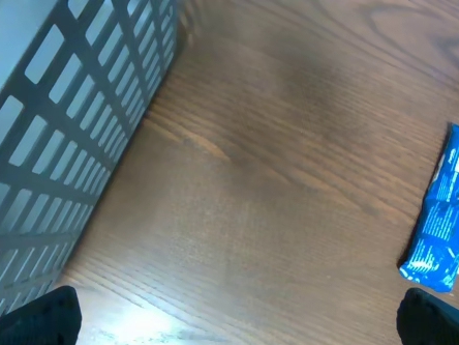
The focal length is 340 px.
What is the depth gap between the gripper fingertips and the blue packet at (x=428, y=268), along the approach direction only? Give it in mm. 217 millimetres
Which way should I jog the tool to line it up with the blue packet, left or right? Right
